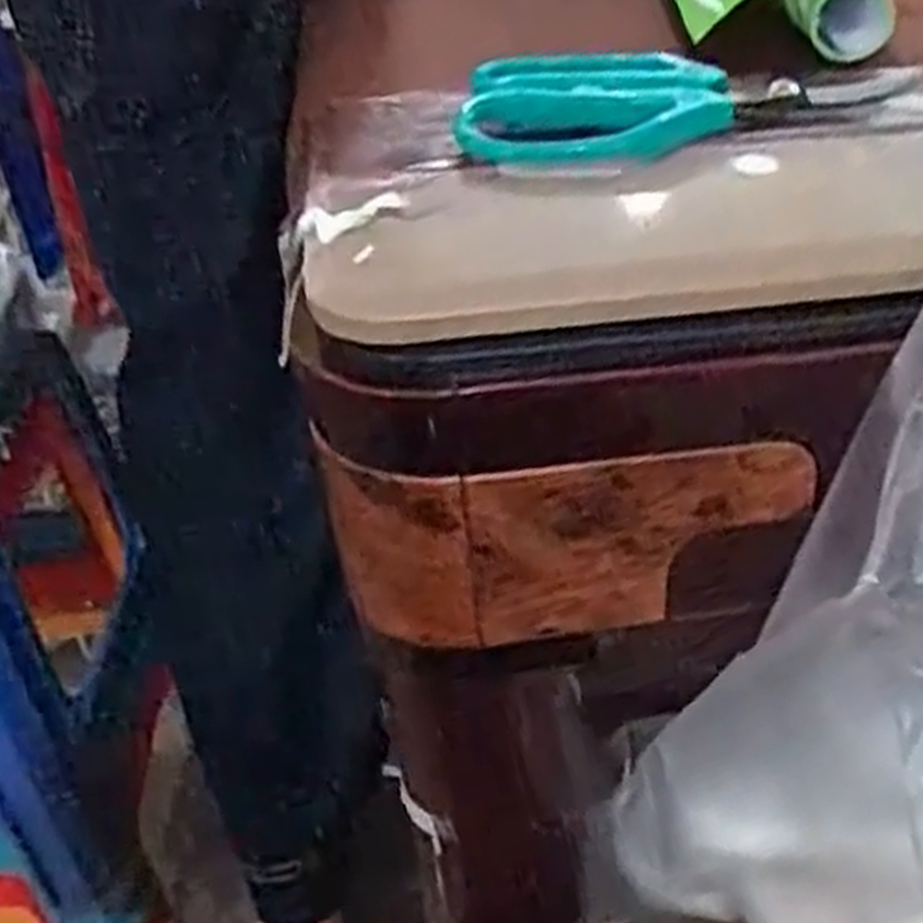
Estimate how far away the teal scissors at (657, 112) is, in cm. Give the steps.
Edge pixels: (455, 112), (906, 92)
Real span across the line of sight ≈ 14.0 cm
Apparent span = √((906 − 455)² + (112 − 92)²) = 451 px
Focal length ≈ 1200 px
Distance from the camera = focal length × real span ÷ apparent span = 1200 × 14.0 ÷ 451 = 37.3 cm
